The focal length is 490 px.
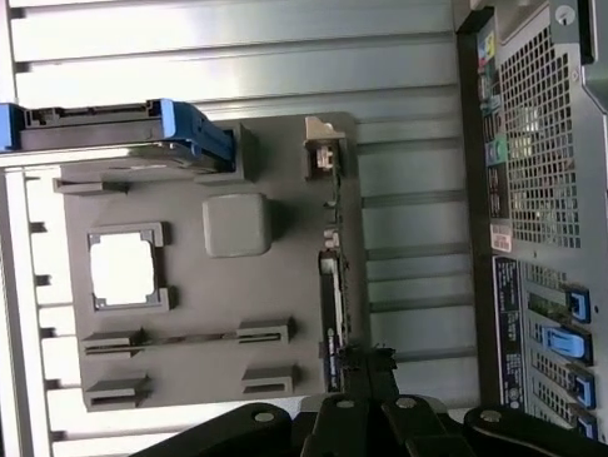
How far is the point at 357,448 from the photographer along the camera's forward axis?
0.287 ft

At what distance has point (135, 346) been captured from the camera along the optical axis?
350 millimetres

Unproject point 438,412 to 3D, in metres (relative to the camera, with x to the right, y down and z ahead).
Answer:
(0.031, 0.042, 0.110)

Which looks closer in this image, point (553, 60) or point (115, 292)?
point (553, 60)

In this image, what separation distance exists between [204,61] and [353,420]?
32.7cm

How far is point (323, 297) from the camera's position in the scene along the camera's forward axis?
0.956 feet

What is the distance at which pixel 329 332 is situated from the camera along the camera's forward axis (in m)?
0.29

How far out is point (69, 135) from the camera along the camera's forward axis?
0.22 metres

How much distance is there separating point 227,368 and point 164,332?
0.175ft

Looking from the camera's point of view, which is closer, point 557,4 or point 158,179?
point 557,4

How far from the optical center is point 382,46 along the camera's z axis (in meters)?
0.36

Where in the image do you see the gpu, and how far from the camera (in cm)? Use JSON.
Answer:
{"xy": [330, 281], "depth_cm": 28.9}

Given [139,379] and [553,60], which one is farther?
[139,379]

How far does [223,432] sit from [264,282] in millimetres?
272

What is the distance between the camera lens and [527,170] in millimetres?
275

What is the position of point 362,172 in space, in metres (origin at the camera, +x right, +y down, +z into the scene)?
(0.044, -0.042, 0.367)

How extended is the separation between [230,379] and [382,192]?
179 millimetres

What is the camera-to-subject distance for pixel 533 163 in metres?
0.27
